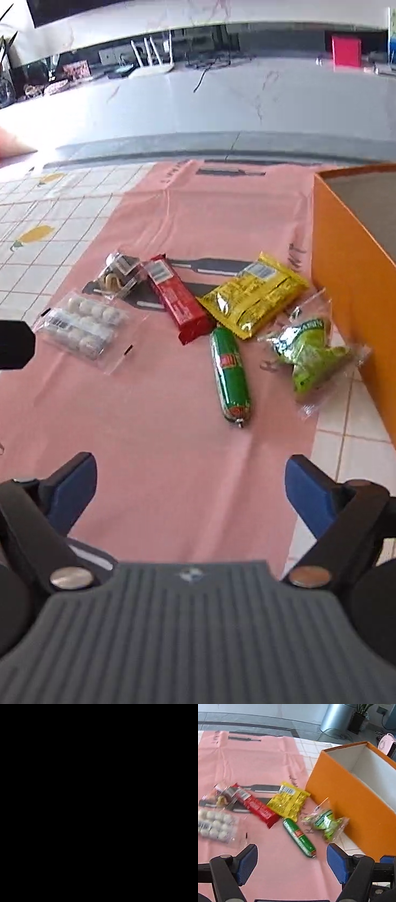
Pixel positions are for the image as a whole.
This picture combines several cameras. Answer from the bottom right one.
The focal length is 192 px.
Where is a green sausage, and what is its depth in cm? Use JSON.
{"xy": [299, 838], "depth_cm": 33.3}
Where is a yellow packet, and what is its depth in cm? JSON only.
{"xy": [287, 801], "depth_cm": 39.5}
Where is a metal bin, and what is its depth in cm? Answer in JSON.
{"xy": [338, 712], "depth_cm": 157.7}
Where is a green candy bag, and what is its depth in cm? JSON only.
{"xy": [326, 823], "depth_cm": 35.3}
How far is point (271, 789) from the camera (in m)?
0.425
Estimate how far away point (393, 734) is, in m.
2.391
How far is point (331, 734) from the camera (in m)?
1.752
